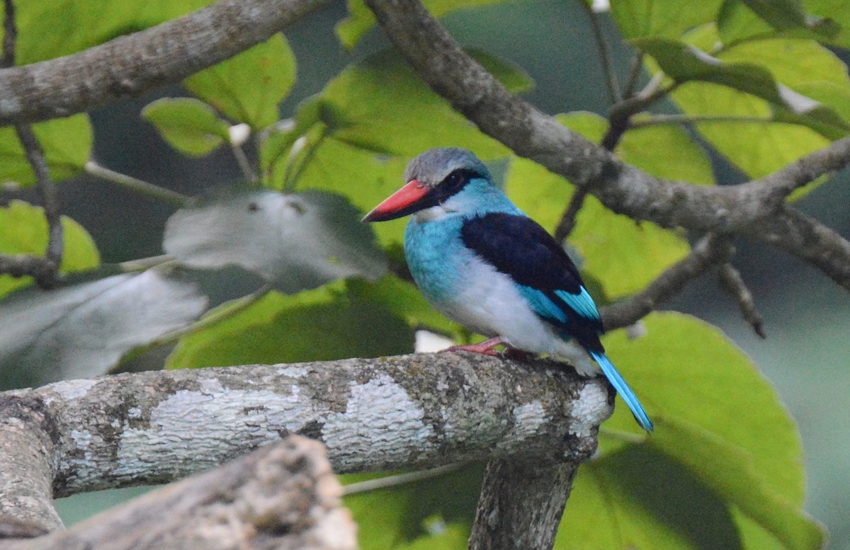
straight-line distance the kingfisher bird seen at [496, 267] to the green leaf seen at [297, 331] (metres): 0.125
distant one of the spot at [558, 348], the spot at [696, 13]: spot at [696, 13]
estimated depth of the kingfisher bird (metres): 0.768
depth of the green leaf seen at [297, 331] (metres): 0.815
